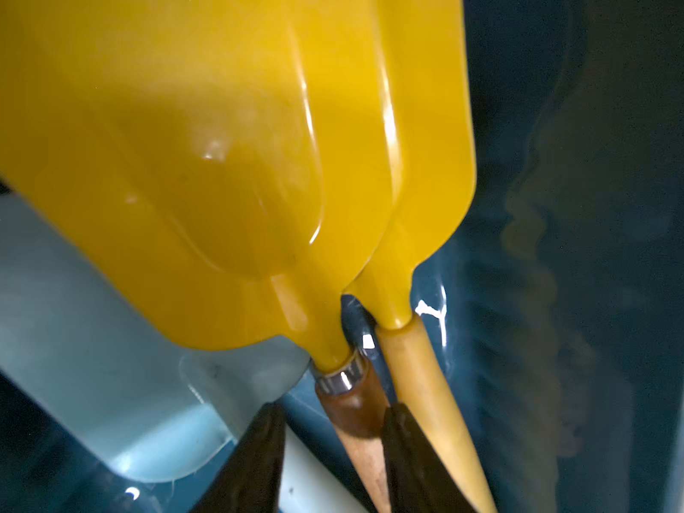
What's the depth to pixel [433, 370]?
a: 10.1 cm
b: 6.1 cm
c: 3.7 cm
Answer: a
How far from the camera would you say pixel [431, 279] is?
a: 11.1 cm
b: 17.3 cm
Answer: a
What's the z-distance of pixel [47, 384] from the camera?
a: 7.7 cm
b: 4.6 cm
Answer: a
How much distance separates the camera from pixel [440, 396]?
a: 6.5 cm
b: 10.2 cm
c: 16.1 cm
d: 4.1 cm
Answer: b
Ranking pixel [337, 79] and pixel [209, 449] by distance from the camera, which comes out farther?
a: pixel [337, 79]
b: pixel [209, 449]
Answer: b
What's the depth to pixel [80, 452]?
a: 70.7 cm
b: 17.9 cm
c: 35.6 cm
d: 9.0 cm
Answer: d
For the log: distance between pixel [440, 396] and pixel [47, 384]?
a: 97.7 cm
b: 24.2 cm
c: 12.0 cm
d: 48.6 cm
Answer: c
